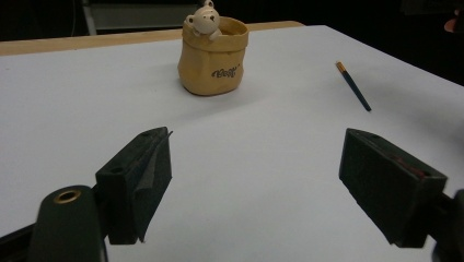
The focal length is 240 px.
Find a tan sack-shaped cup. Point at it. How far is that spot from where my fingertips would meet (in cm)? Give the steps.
Where the fingertips would meet: pixel (252, 146), depth ≈ 11.4 cm
Tan sack-shaped cup: pixel (210, 68), depth ≈ 27.6 cm
Ahead = object depth - fingertip depth = 27.6 - 11.4 = 16.2 cm
Right of the fingertips ≈ -3.5 cm
Down from the fingertips ≈ -8.1 cm
Straight-line distance = √(ahead² + right² + down²) = √(16.2² + (-3.5)² + (-8.1)²) = 18.4 cm
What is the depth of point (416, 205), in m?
0.07
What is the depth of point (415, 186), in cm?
6.4
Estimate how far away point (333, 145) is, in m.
0.27
